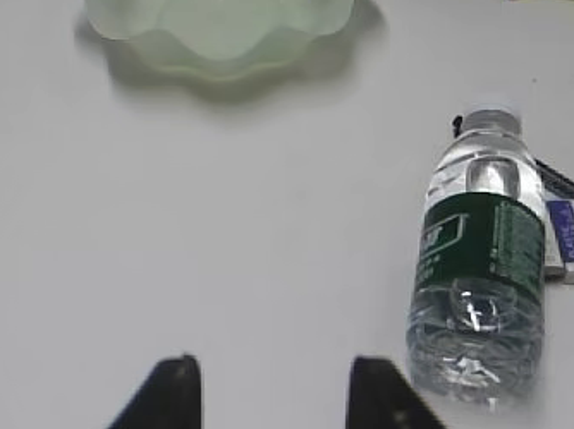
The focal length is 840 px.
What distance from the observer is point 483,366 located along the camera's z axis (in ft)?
1.262

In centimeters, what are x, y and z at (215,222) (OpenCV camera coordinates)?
(-4.0, 0.4, 47.2)

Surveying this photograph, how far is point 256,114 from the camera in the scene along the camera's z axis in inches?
20.93

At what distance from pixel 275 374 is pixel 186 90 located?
22.0 cm

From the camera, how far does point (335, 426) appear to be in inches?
15.36

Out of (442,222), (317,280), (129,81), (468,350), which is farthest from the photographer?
(129,81)

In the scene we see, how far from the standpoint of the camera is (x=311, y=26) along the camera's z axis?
1.855 feet

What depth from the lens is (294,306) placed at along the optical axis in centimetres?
43.4

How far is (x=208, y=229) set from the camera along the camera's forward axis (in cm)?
46.9

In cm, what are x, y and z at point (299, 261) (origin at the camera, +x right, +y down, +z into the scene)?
(0.7, 2.5, 45.4)

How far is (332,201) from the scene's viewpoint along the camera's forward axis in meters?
0.482

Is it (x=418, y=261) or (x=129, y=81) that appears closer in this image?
(x=418, y=261)

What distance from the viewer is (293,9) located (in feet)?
1.980

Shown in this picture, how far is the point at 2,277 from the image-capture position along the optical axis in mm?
446

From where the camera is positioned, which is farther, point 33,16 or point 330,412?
point 33,16

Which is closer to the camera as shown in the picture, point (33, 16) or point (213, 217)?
point (213, 217)

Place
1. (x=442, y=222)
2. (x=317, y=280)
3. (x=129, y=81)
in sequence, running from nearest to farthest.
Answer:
1. (x=442, y=222)
2. (x=317, y=280)
3. (x=129, y=81)

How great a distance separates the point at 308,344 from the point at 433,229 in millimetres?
83

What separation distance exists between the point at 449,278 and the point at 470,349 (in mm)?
32

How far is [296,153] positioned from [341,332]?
129mm

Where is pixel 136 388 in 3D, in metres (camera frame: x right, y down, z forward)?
(-0.071, 0.083, 0.401)

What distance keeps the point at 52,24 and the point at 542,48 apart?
34.0 centimetres
